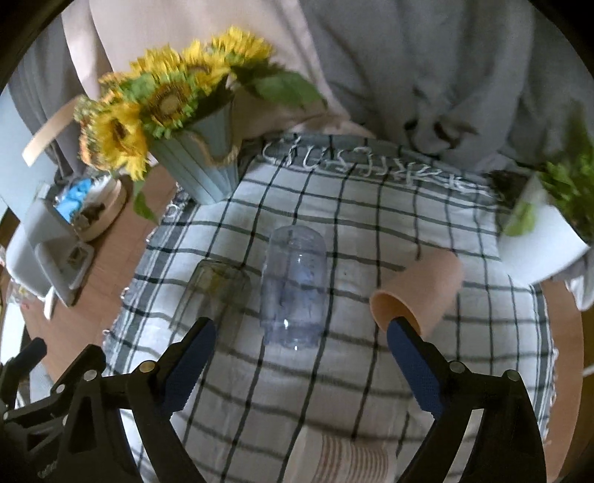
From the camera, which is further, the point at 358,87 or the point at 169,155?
the point at 358,87

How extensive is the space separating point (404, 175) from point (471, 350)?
0.968 ft

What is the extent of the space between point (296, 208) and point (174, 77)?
0.249 metres

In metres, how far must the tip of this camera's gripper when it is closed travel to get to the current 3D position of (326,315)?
0.133

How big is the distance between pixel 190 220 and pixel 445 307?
0.383 m

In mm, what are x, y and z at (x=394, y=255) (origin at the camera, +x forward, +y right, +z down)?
(288, 126, 1)

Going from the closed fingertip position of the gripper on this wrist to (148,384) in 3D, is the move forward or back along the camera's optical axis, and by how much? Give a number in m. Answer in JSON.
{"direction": "back", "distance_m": 0.073}

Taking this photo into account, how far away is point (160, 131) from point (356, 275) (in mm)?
269

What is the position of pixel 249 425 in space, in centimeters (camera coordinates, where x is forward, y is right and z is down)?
(19.2, -5.5, 18.4)

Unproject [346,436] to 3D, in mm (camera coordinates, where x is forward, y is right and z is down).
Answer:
(181, 49, 190)

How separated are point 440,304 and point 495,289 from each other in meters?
0.157

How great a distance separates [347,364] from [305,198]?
24.6cm

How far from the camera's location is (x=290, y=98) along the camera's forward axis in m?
0.249

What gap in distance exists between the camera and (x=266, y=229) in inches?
12.80

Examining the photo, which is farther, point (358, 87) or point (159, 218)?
point (159, 218)

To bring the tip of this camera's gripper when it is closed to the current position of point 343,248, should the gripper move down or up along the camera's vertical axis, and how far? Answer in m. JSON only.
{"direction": "up", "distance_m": 0.046}

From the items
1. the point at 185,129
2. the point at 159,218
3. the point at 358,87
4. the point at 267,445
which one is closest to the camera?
the point at 267,445

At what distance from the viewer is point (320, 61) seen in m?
0.290

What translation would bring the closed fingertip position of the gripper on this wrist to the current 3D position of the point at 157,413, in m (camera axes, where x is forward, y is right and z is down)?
(-0.083, -0.044, 0.011)

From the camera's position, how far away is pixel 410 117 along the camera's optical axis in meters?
0.281

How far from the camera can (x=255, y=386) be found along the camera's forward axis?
21.7 centimetres

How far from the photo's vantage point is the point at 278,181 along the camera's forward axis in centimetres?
37.7

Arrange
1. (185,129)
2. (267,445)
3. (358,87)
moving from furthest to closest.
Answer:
(358,87) → (185,129) → (267,445)

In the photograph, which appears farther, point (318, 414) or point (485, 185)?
point (485, 185)

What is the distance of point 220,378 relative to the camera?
222mm

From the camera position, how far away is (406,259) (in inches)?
11.16

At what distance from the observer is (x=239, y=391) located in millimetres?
214
